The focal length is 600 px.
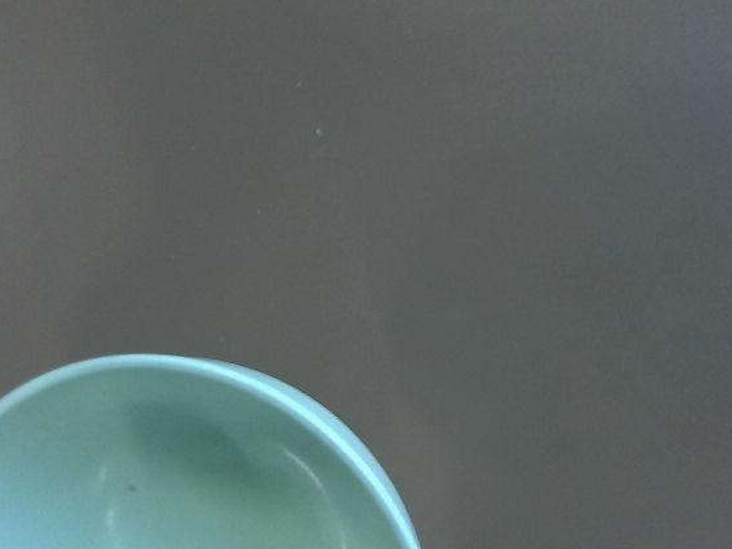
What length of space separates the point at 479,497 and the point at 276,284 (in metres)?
0.119

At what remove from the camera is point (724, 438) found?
21.3 cm

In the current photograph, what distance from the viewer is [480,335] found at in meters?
0.234

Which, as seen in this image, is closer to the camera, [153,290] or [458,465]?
[458,465]

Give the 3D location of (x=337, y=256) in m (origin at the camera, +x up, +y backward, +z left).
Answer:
(0.007, -0.248, 0.012)

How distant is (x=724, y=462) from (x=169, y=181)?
0.247 m

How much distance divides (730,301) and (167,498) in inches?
7.99

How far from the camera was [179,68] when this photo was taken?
0.870 ft

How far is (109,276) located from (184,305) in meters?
0.040

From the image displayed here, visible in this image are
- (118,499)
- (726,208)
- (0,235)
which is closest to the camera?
(118,499)

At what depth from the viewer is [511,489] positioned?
232mm

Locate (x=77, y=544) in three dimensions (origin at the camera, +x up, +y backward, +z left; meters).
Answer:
(-0.084, -0.186, 0.089)

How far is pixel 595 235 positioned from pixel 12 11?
28.2 centimetres

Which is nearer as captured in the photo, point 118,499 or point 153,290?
point 118,499

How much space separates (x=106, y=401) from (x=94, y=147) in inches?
5.45

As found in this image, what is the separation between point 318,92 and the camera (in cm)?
24.9

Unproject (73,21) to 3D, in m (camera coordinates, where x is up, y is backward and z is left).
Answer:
(0.115, -0.279, 0.133)

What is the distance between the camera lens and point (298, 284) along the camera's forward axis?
0.253m

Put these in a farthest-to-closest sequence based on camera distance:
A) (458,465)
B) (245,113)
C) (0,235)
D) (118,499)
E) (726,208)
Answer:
1. (0,235)
2. (245,113)
3. (458,465)
4. (726,208)
5. (118,499)

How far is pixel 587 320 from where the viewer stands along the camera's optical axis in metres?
0.224

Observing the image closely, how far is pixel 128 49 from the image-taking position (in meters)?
0.272

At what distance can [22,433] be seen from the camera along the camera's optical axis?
0.184m

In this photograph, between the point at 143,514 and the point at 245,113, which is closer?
the point at 143,514
